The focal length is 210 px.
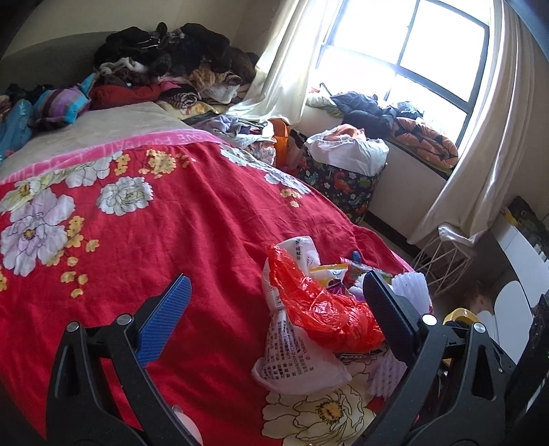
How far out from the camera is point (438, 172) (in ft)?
3.590

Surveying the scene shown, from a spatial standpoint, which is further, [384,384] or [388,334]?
[384,384]

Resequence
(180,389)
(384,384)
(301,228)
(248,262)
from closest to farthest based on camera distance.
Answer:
1. (180,389)
2. (384,384)
3. (248,262)
4. (301,228)

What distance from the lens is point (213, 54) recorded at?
3.635 feet

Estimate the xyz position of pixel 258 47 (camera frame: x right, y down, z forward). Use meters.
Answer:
(-0.146, -1.605, 1.497)

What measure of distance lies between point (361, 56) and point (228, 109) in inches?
64.02

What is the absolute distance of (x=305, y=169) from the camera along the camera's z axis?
1.279 metres

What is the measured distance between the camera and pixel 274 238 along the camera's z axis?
31.2 cm

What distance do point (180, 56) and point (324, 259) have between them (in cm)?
155.9

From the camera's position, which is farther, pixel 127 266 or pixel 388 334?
pixel 127 266

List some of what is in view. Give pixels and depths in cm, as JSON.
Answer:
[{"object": "printed white bag", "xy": [294, 356], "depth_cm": 13.6}]

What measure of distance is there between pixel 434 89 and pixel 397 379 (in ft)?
7.741

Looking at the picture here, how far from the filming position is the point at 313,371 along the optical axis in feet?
0.419

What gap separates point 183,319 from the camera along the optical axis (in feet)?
0.544

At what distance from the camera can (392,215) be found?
1.409m

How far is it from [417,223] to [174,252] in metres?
1.570

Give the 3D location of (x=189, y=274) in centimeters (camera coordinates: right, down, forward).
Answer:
(-9.0, 6.0, 20.9)

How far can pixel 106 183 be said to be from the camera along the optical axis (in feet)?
0.960
